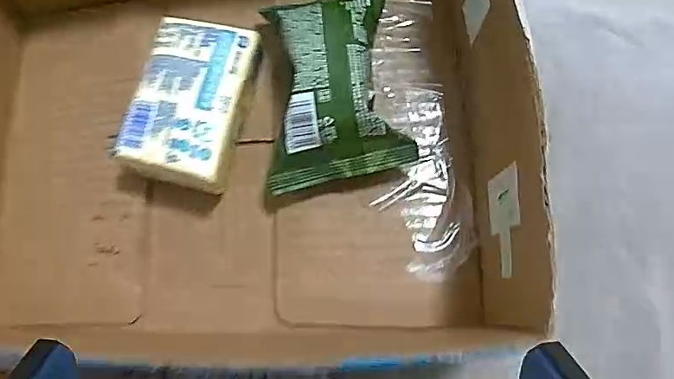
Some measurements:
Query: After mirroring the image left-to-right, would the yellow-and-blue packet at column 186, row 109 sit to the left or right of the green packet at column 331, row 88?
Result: Right
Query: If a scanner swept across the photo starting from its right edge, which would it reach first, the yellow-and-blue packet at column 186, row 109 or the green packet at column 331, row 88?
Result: The green packet
